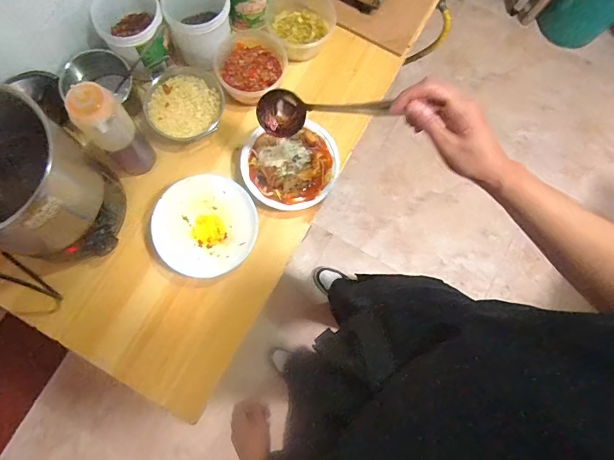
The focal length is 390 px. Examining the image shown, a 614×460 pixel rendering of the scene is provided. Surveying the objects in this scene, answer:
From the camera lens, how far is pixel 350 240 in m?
1.450

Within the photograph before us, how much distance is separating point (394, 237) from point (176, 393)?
1.040 meters

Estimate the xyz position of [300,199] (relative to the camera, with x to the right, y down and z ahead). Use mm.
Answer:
(-12, -53, 674)

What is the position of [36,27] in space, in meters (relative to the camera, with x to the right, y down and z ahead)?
(-0.425, -0.317, 0.582)

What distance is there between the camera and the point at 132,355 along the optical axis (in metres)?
0.639

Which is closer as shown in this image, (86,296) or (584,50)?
(86,296)

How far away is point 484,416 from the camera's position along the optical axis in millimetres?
367

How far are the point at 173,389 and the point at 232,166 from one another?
15.97 inches

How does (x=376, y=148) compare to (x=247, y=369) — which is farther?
(x=376, y=148)

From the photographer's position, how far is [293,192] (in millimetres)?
666

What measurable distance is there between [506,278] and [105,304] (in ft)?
4.433

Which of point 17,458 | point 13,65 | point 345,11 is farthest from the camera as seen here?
point 17,458

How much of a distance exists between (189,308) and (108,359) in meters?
0.155

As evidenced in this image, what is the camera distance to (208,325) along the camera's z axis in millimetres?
686

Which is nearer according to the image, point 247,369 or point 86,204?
point 86,204

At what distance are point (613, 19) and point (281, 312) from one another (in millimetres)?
1703

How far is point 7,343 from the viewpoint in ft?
4.544

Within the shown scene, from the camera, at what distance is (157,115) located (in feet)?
2.263

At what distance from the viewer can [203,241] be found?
675 millimetres

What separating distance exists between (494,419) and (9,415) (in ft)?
5.637

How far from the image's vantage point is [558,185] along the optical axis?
171.4 centimetres

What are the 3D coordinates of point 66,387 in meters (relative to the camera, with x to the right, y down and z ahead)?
(-0.842, 0.550, 1.307)

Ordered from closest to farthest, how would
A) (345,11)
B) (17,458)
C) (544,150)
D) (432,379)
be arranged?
(432,379) → (345,11) → (17,458) → (544,150)
